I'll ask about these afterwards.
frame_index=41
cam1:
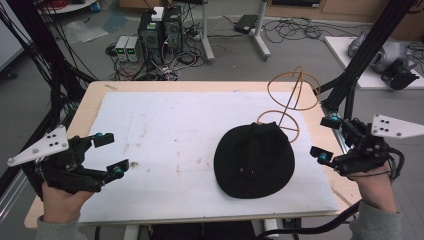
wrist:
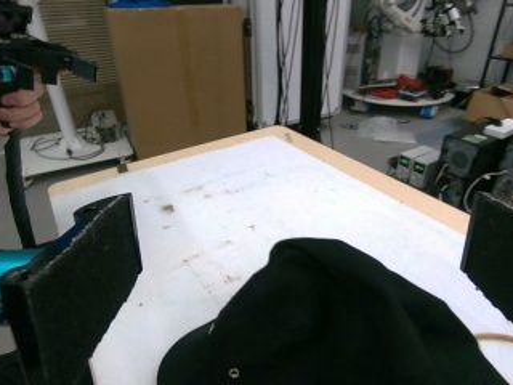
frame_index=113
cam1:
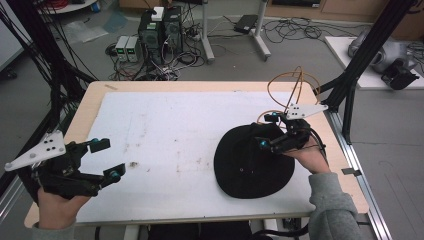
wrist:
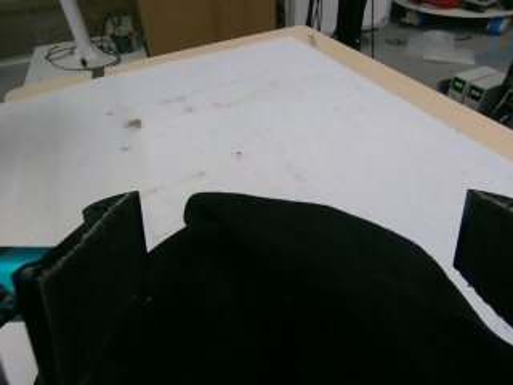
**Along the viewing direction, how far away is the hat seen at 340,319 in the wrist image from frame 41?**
About 0.24 metres.

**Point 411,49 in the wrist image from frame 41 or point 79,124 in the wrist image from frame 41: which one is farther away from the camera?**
Point 411,49 in the wrist image from frame 41.

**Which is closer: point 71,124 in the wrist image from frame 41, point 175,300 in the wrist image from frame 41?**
Point 175,300 in the wrist image from frame 41.

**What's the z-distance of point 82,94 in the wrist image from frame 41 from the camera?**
About 2.46 metres.

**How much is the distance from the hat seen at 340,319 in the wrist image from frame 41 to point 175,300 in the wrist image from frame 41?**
About 0.24 metres.

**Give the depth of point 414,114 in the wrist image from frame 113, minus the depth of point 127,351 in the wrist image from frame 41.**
0.07 metres.

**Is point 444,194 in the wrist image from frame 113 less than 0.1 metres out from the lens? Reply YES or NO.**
NO.

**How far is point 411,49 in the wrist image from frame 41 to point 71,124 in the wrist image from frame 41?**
About 2.79 metres.

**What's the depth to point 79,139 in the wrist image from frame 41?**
About 2.31 metres.

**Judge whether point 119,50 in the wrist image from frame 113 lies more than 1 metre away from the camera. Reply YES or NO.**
YES.

